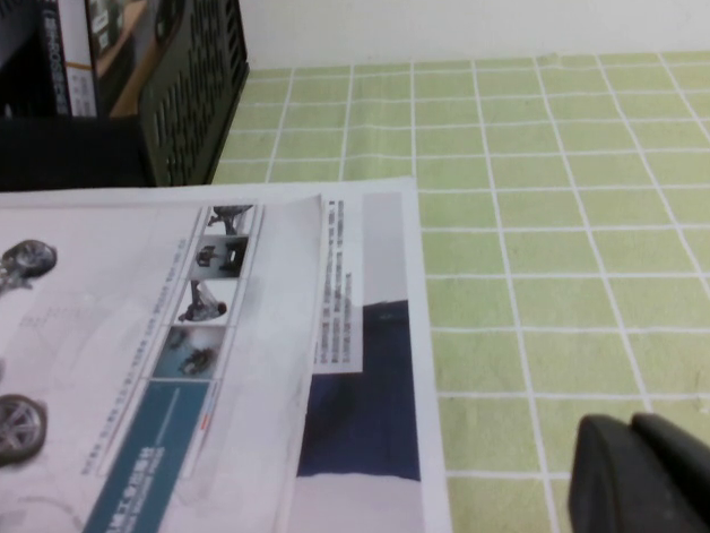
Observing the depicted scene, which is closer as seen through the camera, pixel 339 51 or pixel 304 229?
pixel 304 229

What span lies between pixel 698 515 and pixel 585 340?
250 millimetres

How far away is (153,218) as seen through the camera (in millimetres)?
288

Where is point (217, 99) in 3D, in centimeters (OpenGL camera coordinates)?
(-9.2, 11.2, -45.9)

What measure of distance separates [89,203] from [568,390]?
0.226 m

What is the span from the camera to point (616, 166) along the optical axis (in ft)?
1.378

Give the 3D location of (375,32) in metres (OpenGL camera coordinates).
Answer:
(0.016, 0.180, -0.530)

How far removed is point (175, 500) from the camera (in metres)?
0.193

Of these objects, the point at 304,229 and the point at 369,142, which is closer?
the point at 304,229

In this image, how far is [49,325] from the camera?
24.4 centimetres

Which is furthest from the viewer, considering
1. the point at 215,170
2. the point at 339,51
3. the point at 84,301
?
the point at 339,51

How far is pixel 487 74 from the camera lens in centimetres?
51.5

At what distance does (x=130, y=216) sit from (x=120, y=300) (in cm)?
5.2

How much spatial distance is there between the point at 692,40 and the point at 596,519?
0.512 meters

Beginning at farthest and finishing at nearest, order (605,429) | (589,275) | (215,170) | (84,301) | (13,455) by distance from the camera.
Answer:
(215,170)
(589,275)
(84,301)
(13,455)
(605,429)

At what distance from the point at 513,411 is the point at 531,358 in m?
0.032

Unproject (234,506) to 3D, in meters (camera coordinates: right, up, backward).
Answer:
(-0.034, -0.067, -0.190)

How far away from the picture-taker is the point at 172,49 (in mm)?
362

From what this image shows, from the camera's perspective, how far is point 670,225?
378mm

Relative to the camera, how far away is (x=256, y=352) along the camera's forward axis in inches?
9.05

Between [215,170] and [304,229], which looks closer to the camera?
[304,229]

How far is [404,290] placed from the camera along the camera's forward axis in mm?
243

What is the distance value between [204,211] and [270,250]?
0.042 meters
